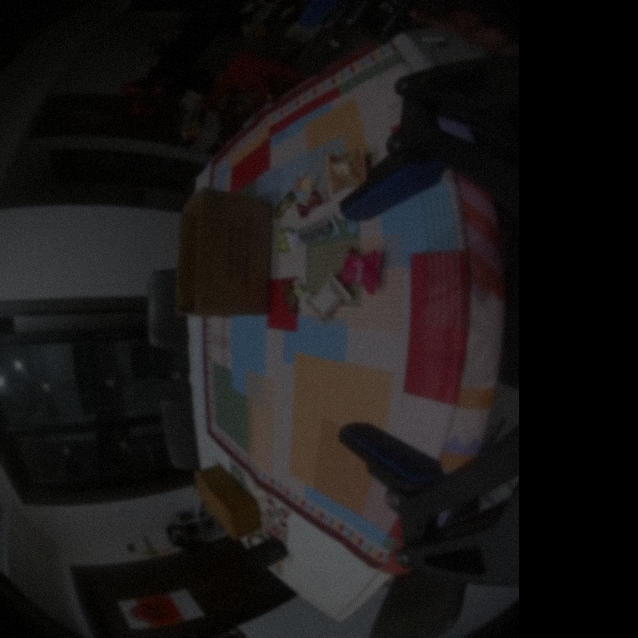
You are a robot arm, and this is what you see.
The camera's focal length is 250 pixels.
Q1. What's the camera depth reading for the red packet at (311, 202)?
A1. 0.364 metres

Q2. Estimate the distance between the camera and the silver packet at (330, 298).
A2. 0.339 metres

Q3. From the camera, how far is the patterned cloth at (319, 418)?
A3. 0.391 metres

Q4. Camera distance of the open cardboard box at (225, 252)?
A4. 0.414 metres

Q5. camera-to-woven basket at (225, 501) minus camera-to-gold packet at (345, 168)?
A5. 0.272 metres

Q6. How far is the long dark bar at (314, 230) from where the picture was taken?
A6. 0.366 metres

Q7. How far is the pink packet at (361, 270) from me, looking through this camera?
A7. 0.289 metres

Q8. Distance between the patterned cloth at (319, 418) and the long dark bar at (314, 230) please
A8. 0.310 metres

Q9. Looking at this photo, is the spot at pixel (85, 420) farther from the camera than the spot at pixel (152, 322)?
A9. yes

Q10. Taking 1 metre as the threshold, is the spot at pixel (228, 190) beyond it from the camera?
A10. no

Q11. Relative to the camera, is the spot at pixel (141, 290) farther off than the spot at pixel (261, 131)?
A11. yes

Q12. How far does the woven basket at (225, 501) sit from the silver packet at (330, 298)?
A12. 0.627 metres

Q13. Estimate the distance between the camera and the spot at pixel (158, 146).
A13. 1.980 metres

